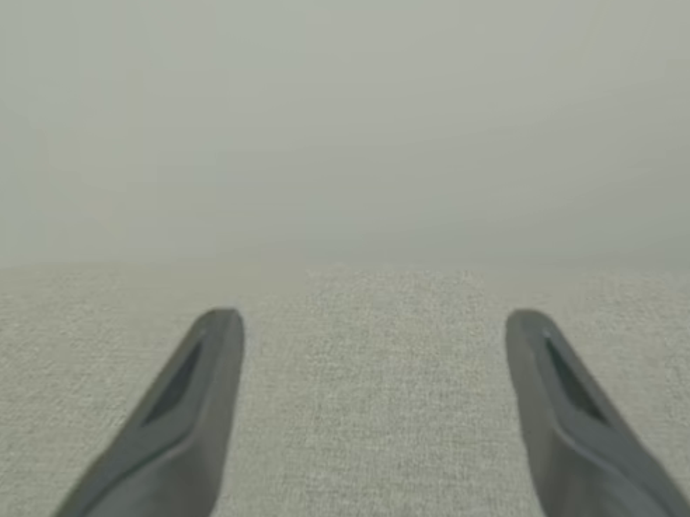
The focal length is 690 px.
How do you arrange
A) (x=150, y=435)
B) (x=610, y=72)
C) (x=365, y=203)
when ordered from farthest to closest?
(x=365, y=203) → (x=610, y=72) → (x=150, y=435)

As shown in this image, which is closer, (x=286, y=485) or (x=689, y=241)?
(x=286, y=485)

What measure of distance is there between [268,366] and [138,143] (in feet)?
1.565

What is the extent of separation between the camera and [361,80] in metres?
0.650

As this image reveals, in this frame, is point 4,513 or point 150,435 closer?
point 150,435

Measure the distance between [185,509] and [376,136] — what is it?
61.6 cm

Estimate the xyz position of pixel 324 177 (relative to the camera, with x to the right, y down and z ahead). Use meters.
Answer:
(-0.019, -0.083, 0.705)

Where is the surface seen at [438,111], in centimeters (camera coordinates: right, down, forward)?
(8.9, -14.0, 65.0)

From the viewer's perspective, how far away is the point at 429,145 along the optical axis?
2.191ft

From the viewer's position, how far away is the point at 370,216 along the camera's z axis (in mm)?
715

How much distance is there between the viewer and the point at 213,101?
2.262 feet

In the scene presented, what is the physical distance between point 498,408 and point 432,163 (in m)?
0.432

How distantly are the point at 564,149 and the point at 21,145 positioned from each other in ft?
1.841

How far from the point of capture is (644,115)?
0.615 metres

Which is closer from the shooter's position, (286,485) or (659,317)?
(286,485)

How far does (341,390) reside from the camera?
0.295 metres

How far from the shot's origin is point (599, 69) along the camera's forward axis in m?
0.605

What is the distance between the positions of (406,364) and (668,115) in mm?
442

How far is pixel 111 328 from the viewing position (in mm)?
367

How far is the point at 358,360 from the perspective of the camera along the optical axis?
315 mm

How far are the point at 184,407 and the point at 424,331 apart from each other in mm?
262

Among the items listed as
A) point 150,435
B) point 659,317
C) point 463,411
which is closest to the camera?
point 150,435

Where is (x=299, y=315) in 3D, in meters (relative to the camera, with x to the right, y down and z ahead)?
(-0.023, 0.030, 0.361)
